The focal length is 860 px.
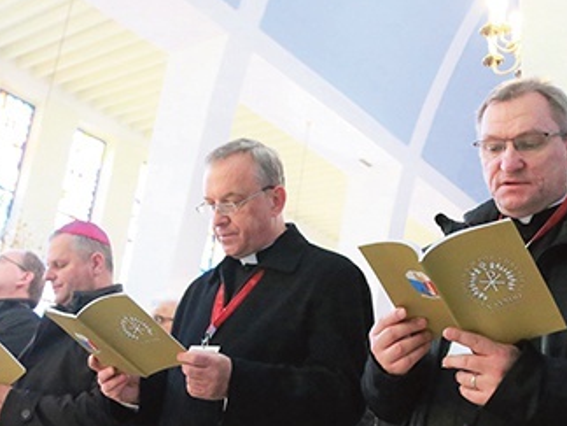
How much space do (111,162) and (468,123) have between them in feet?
21.7

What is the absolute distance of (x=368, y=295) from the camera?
255 cm

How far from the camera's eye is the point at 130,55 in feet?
43.2

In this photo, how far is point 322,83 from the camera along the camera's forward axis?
943cm

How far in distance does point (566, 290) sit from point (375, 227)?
30.9 feet

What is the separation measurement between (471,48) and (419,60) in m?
1.00

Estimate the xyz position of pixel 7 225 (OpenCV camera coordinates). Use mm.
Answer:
(-4278, 190, 13478)

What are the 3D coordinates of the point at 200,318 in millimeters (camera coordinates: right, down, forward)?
(-256, 324, 2670)

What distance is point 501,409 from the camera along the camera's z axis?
5.14 feet

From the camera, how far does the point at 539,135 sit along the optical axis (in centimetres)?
193

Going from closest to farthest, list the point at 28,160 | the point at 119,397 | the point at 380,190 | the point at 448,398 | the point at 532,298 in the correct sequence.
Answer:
the point at 532,298 < the point at 448,398 < the point at 119,397 < the point at 380,190 < the point at 28,160

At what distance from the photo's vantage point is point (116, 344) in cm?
232

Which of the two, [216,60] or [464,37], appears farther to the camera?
[464,37]

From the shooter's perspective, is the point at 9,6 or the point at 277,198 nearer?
the point at 277,198

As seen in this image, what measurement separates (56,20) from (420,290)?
1158cm

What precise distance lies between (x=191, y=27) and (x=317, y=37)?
1654 mm

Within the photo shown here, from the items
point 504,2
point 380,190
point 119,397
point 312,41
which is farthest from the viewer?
point 380,190

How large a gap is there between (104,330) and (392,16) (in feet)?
26.4

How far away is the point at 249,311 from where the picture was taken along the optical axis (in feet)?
8.23

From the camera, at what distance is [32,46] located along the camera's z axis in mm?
13262

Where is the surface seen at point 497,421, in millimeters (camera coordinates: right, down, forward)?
(433, 421, 1741)

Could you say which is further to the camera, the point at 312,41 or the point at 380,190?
the point at 380,190

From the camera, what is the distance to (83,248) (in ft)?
10.9
